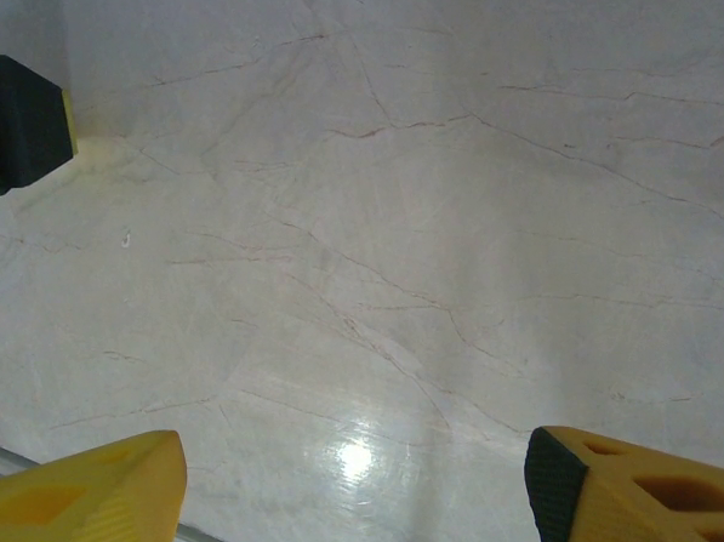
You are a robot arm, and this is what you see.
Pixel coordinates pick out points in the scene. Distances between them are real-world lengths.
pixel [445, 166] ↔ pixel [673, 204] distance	9.1 cm.
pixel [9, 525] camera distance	5.9 cm.
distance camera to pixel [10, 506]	6.4 cm.
